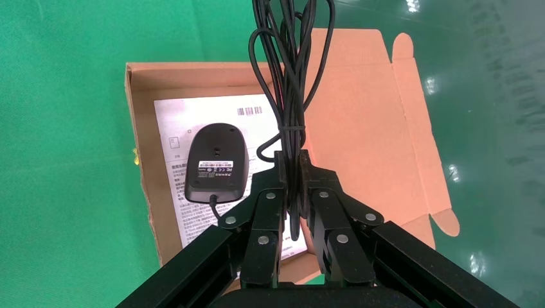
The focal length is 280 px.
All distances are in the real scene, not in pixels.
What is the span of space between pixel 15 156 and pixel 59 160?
0.096 ft

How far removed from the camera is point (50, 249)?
0.232 meters

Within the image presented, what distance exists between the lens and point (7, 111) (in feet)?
0.762

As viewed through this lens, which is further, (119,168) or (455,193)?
(455,193)

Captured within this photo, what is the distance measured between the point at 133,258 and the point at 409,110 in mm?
405

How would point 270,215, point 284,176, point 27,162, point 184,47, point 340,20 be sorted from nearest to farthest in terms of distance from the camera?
point 270,215 → point 284,176 → point 27,162 → point 184,47 → point 340,20

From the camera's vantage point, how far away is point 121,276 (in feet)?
0.833

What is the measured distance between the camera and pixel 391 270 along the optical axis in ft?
0.300

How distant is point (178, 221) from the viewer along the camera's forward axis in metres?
0.282

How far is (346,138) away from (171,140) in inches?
8.05

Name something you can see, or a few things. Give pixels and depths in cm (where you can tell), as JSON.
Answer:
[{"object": "cord", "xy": [293, 90]}, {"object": "mouse", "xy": [216, 163], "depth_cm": 27.4}]

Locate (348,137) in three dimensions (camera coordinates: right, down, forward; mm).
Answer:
(92, -24, 351)

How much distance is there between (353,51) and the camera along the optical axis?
1.259 ft

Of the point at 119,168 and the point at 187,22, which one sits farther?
the point at 187,22

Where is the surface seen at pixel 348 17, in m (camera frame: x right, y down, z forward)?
(0.114, -0.216, 0.432)

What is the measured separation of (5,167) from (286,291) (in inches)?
10.76

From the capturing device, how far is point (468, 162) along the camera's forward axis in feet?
1.622

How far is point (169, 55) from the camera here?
0.309 meters
